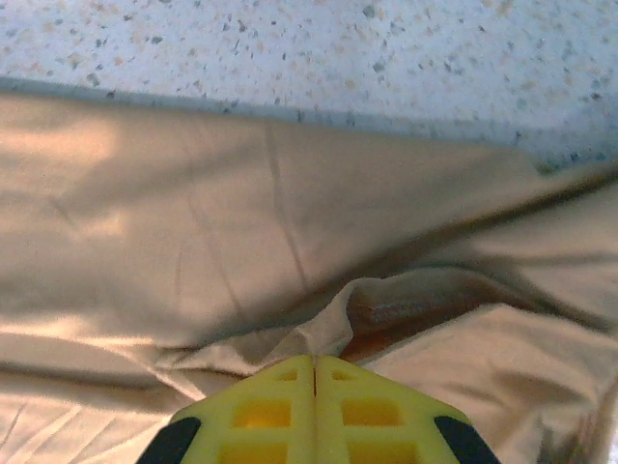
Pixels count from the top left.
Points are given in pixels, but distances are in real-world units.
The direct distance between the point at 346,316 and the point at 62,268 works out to 5 inches.
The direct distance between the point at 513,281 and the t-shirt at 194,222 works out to 5 inches.
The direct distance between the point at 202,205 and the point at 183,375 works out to 3 inches.
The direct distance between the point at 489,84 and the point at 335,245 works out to 3 inches.
